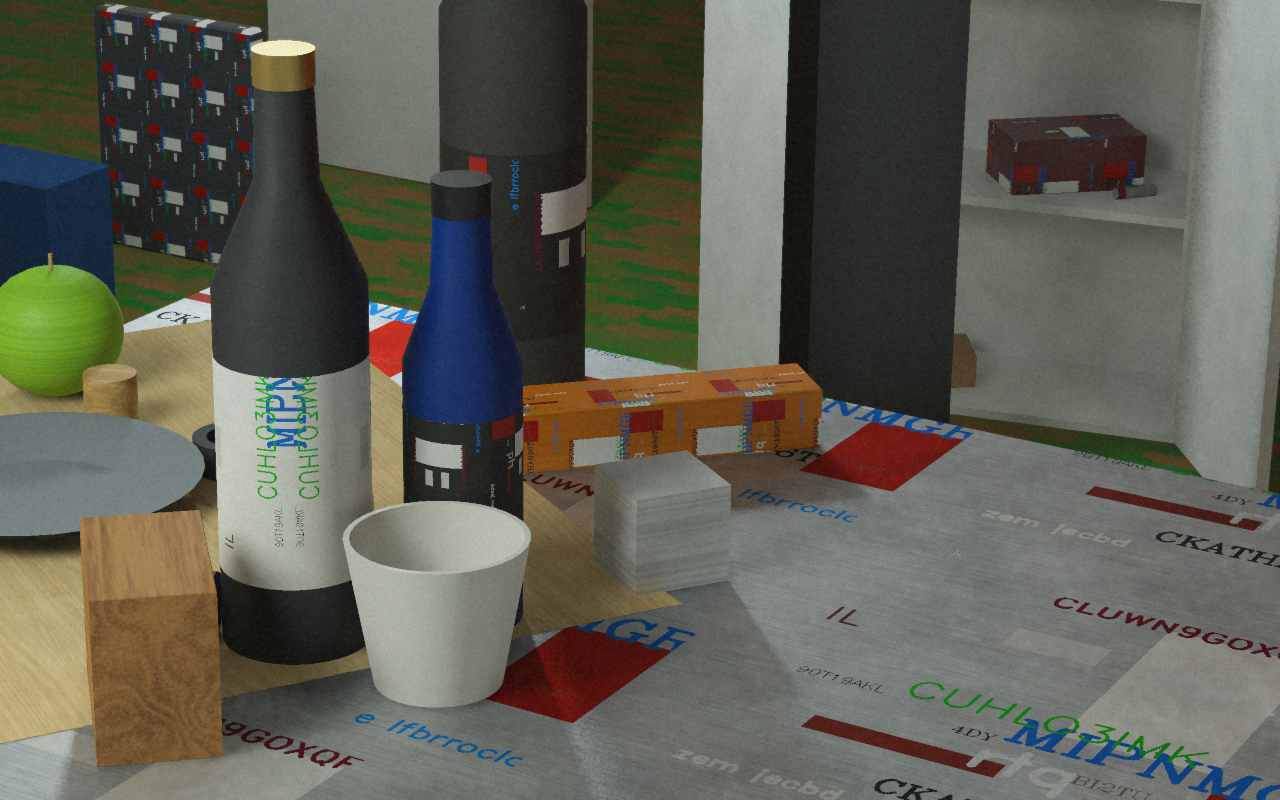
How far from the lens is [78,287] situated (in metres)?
1.86

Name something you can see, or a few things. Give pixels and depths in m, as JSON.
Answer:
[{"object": "cylinder", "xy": [111, 390], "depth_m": 1.819}, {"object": "cube", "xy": [661, 522], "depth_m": 1.621}]

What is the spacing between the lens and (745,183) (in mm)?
3505

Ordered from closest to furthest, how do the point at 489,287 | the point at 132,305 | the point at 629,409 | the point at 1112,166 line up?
the point at 489,287
the point at 629,409
the point at 1112,166
the point at 132,305

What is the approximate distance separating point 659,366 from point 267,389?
0.50 metres

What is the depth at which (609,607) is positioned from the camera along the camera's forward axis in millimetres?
1616

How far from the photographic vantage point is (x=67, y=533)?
168.4cm

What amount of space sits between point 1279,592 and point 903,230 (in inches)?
58.06

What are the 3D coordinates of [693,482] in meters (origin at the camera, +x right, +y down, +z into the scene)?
(0.028, 0.043, 1.634)

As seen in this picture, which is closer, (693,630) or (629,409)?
(693,630)

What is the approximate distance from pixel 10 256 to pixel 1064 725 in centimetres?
250.5

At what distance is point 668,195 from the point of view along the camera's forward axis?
443.4cm

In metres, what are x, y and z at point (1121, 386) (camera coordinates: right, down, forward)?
(0.566, -0.016, 3.696)

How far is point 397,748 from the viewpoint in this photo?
1464 mm

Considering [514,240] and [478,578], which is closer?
[478,578]

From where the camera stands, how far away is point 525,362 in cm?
188.4

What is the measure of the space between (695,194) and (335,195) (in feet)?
1.66

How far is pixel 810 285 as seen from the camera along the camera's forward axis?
2.94 m
